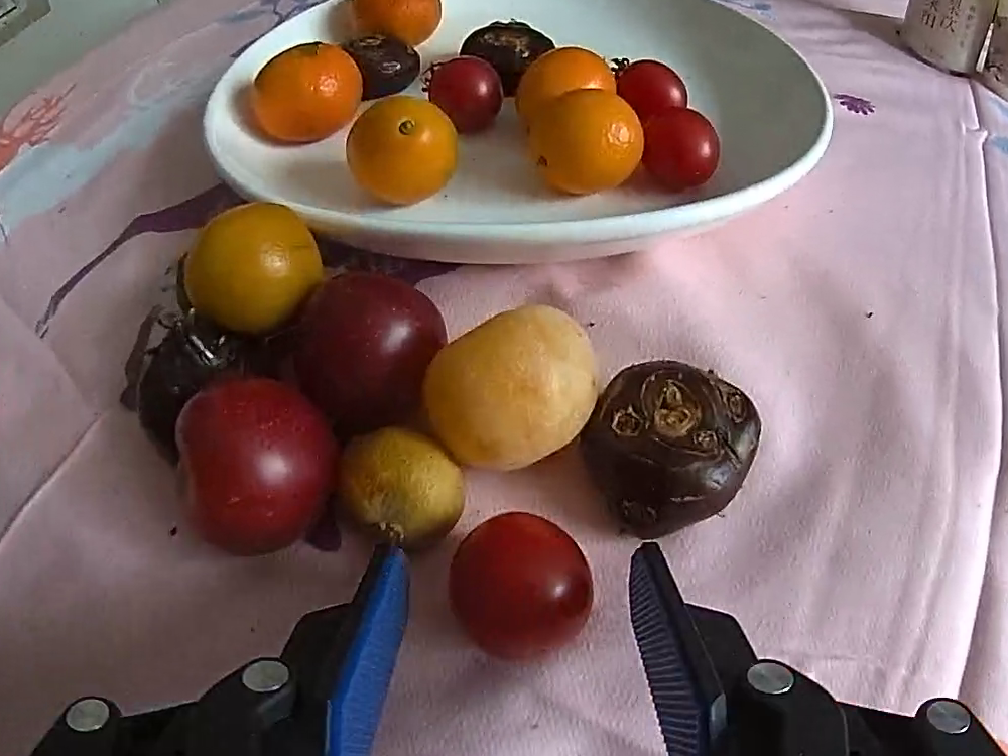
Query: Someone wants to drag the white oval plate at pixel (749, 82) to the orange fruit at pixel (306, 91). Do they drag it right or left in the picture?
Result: left
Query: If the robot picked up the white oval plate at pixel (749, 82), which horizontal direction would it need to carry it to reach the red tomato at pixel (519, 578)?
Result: left
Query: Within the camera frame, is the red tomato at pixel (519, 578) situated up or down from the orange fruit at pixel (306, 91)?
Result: down
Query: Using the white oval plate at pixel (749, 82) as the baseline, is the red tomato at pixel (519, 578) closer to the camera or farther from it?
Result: closer
